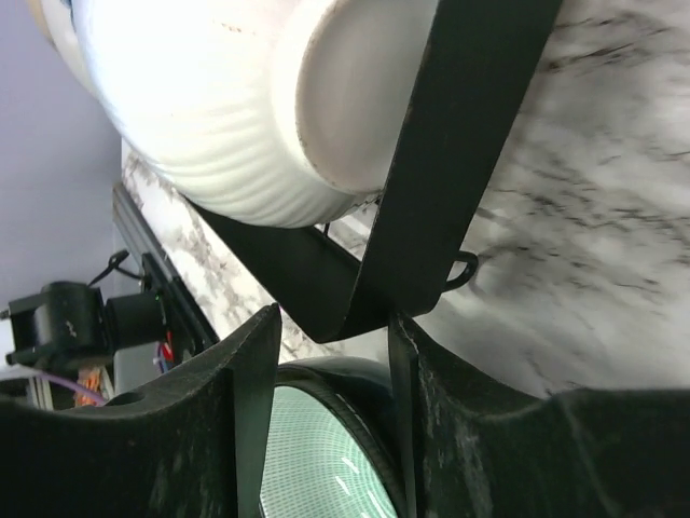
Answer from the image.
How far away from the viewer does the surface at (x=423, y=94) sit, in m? 0.101 meters
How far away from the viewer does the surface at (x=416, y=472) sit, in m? 0.087 meters
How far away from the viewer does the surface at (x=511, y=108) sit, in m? 0.124 meters
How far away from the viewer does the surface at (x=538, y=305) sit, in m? 0.155 meters
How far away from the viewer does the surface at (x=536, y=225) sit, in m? 0.152 meters
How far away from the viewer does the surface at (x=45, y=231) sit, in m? 0.659 meters
